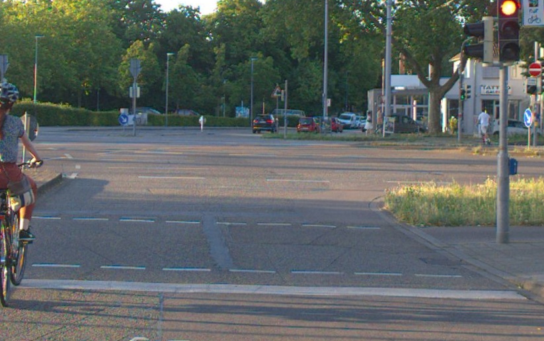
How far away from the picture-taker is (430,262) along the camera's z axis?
494 inches

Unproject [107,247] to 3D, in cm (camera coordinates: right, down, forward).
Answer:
(-198, 88, 1279)

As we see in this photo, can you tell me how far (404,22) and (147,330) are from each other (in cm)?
5698

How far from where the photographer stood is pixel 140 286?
32.5 feet

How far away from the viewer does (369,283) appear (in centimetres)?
1070

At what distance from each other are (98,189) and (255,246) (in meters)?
8.51

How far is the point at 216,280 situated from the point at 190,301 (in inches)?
51.7

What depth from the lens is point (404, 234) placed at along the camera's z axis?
1538 cm

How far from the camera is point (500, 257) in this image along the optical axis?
13044 millimetres

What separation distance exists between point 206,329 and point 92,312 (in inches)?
44.8

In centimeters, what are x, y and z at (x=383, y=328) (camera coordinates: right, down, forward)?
(86, 116, 835)

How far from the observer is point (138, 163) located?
96.5ft

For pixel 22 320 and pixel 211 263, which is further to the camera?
pixel 211 263

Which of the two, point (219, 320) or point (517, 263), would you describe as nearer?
point (219, 320)

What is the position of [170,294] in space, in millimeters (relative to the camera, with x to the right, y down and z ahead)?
(-915, 1064, 9684)

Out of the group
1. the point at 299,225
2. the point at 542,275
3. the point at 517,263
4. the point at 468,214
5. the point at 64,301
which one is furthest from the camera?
the point at 468,214

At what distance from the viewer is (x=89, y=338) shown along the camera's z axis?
769cm

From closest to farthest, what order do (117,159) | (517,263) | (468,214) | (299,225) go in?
(517,263) < (299,225) < (468,214) < (117,159)

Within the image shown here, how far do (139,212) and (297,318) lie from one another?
8507mm

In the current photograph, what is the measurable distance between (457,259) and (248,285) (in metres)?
3.71

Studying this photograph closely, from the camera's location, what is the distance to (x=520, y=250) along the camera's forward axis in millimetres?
13544

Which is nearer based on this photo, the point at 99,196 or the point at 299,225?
the point at 299,225

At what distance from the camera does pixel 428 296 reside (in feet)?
32.1
